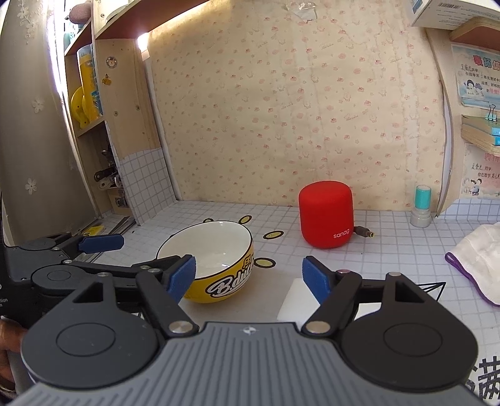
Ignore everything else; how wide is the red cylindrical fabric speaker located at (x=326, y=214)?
around 3.0 inches
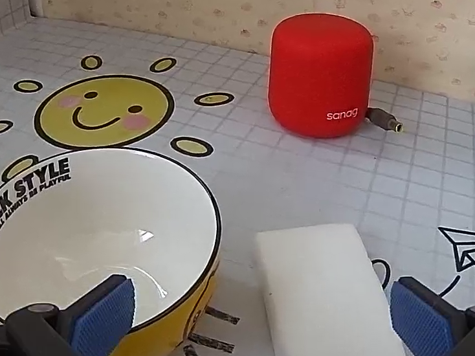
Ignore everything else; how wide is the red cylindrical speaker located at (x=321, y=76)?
around 3.0 inches
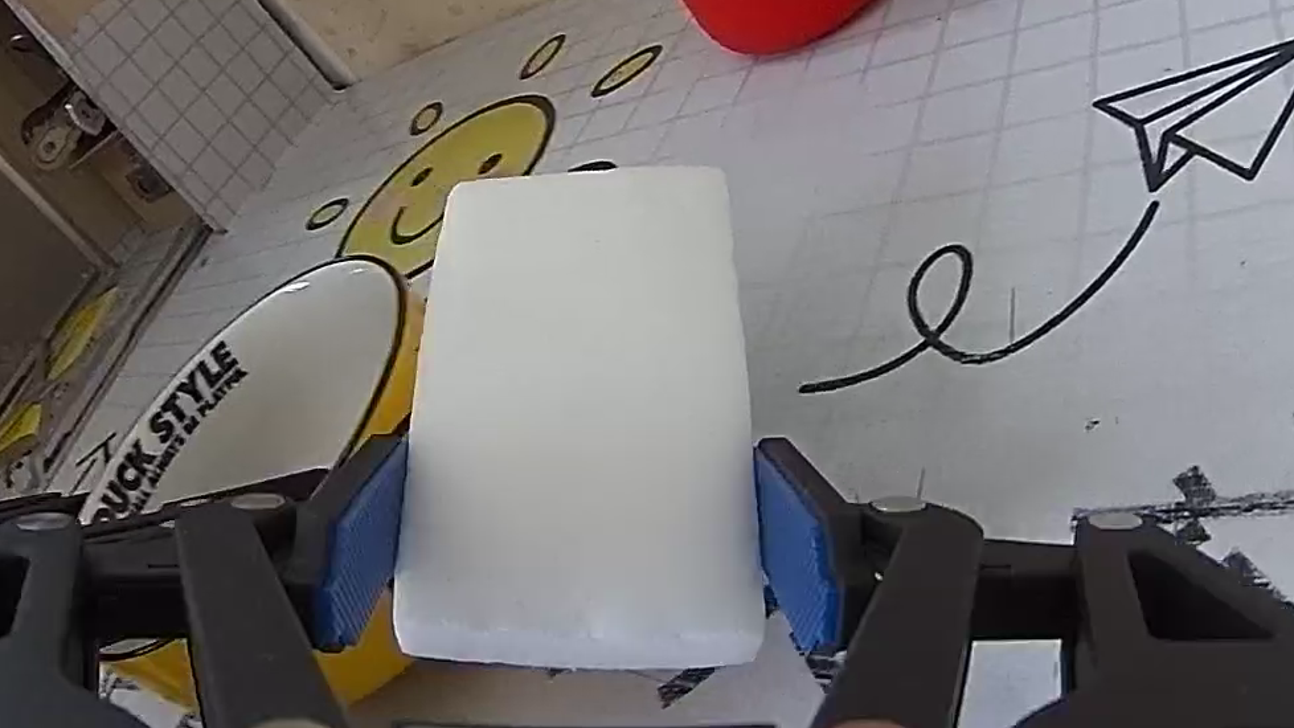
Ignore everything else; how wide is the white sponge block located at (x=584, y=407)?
around 1.9 inches
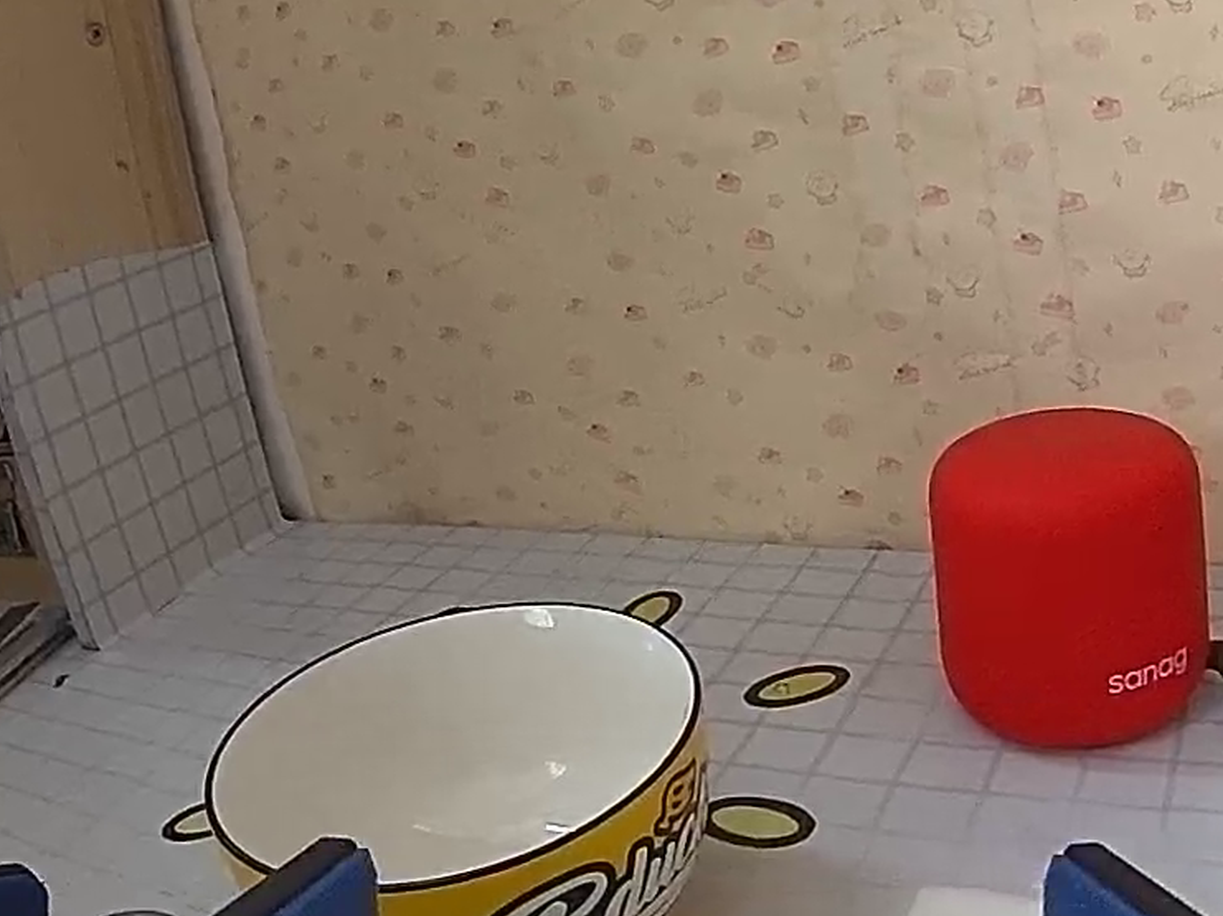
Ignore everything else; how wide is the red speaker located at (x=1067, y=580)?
around 3.0 inches
